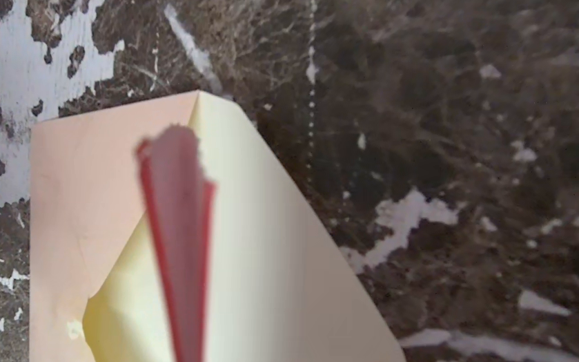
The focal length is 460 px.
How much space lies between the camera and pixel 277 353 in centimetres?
15.3

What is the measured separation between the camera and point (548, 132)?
12.9 centimetres

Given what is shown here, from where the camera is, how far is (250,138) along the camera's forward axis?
15.8 cm

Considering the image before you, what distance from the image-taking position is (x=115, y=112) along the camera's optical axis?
0.587 ft

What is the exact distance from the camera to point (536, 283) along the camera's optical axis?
0.419 feet

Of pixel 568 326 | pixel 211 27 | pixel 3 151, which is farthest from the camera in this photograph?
pixel 3 151

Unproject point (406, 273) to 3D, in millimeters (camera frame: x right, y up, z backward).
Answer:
(31, -25, -139)

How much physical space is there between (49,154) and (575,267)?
19.7 cm

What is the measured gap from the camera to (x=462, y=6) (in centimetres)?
13.7

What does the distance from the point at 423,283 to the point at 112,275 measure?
4.73 inches

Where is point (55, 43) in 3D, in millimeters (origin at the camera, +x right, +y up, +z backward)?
(-110, 60, -206)

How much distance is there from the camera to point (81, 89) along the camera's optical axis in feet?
0.648

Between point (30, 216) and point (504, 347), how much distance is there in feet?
0.665

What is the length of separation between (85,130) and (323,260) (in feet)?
0.373

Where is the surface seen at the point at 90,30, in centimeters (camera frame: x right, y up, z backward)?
(-8.8, 6.2, -19.6)

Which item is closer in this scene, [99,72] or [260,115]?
[260,115]

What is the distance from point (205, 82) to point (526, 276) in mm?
112

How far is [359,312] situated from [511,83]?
6.9 cm

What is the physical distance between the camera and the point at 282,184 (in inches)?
6.06

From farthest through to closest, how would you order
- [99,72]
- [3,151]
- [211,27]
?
[3,151] → [99,72] → [211,27]

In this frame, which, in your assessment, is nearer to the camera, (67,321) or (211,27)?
(211,27)

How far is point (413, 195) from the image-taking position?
0.140 m

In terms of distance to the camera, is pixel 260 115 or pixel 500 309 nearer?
pixel 500 309
